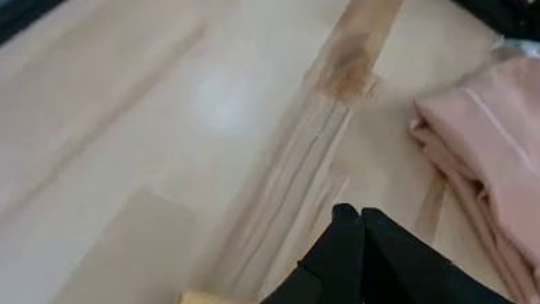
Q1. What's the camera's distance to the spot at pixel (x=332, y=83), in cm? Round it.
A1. 35 cm.

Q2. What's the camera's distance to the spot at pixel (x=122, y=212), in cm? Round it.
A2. 25 cm.

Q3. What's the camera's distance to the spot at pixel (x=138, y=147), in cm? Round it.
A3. 27 cm.

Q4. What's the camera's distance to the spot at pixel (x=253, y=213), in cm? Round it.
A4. 27 cm.

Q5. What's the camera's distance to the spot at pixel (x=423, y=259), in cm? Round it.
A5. 7 cm.

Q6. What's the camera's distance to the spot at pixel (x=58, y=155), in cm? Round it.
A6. 25 cm.

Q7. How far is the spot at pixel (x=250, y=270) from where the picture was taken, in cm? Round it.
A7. 25 cm.

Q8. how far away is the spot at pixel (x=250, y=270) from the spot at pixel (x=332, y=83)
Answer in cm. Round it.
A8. 17 cm.

